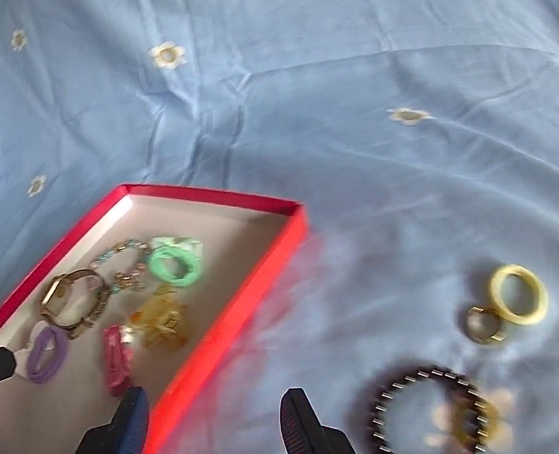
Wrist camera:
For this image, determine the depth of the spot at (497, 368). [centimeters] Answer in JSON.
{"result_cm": 16.1}

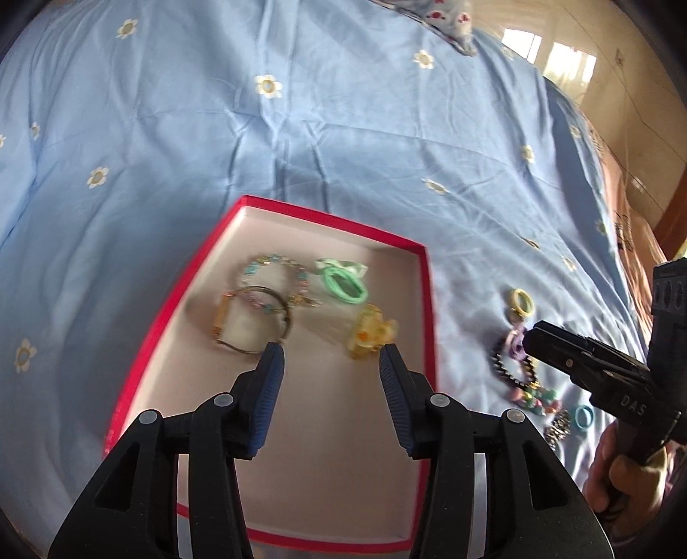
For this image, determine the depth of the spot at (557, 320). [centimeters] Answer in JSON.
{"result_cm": 27.7}

